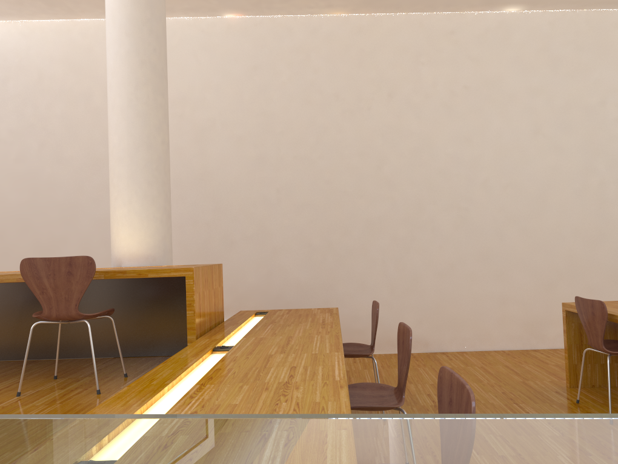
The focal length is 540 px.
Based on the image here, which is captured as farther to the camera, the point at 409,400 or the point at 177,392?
the point at 409,400

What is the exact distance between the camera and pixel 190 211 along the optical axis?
18.0ft

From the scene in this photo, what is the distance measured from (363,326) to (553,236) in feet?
6.83

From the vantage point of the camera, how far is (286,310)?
161 inches

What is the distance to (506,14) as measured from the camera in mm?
5416

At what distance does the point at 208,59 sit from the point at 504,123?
3070 mm

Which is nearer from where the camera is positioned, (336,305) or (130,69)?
(130,69)

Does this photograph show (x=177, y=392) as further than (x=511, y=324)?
No

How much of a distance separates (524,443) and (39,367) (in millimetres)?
3326

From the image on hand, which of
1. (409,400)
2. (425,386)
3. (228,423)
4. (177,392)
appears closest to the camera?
(228,423)

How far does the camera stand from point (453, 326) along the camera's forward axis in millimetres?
5331

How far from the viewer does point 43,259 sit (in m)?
2.70

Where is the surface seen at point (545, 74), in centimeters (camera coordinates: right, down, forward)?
(237, -157, 538)

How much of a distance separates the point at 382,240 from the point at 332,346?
3.01 m

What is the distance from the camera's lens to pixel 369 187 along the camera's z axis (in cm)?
541

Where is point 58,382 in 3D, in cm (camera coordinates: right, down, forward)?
(-138, 83, 297)

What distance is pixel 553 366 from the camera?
4.55m

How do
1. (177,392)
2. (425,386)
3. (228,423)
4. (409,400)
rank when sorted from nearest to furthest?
(228,423) → (177,392) → (409,400) → (425,386)

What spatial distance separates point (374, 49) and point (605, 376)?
3616mm

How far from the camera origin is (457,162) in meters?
5.39

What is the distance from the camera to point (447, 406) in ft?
4.93

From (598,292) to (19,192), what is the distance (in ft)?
19.5

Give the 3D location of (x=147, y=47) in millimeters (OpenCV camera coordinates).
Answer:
(-1145, -1306, 3811)
